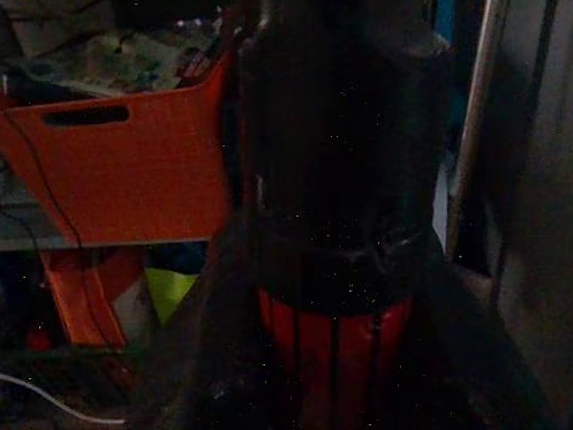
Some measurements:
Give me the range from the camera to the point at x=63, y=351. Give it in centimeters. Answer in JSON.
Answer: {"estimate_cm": 74.7}
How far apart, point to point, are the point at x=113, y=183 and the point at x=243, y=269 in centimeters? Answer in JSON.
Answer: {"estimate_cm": 50.6}
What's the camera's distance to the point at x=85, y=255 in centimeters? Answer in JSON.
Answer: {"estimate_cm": 67.1}
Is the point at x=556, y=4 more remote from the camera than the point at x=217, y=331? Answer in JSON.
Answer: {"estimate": true}
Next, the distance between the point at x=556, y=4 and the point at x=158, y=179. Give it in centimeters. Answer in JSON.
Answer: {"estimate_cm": 42.9}
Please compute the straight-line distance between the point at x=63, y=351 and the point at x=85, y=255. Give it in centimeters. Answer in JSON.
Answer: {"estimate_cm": 18.8}
